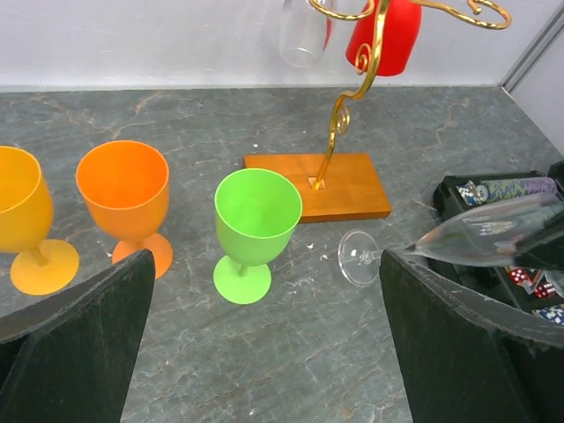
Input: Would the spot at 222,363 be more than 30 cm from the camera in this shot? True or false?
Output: true
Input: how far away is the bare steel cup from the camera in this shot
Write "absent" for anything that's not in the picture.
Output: absent
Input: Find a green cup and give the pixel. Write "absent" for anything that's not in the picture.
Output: 256,212
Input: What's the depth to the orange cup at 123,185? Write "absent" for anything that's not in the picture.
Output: roughly 40.6 cm
